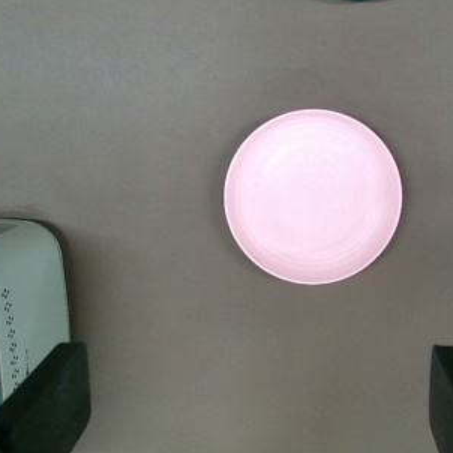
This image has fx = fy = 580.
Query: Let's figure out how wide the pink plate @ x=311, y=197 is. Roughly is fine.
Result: 20 cm
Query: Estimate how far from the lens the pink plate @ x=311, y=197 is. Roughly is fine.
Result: 68 cm
